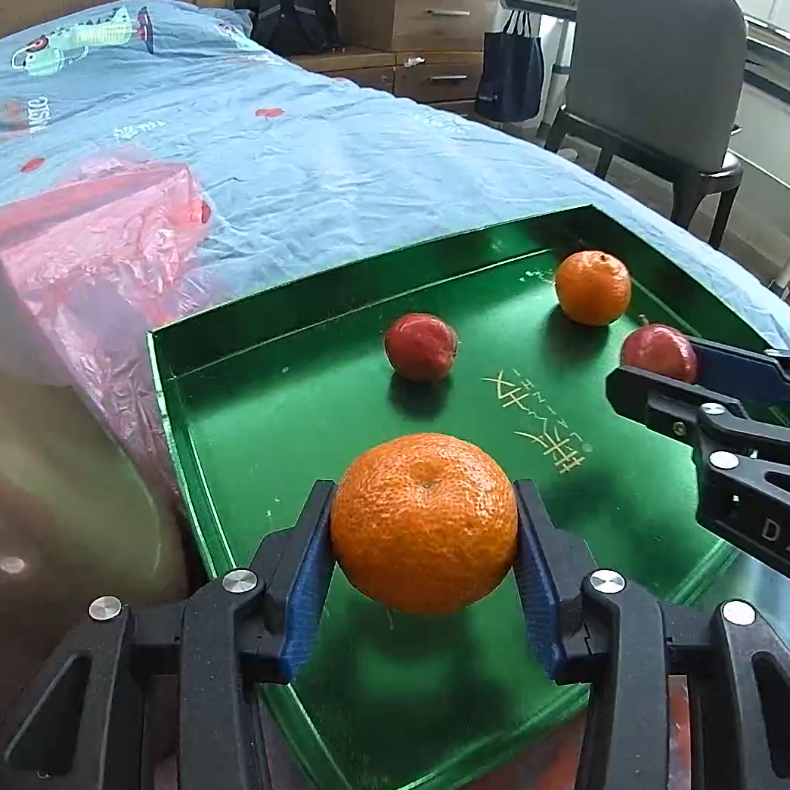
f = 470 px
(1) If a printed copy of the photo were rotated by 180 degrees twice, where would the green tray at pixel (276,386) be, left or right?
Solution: left
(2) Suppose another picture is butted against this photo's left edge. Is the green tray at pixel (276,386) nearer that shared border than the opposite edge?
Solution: yes
